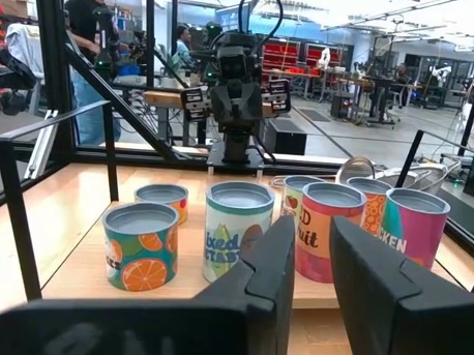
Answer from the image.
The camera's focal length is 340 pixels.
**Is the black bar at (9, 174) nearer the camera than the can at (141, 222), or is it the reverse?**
the black bar

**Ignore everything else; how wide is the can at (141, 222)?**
5.9 cm

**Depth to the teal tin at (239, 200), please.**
31.6 cm

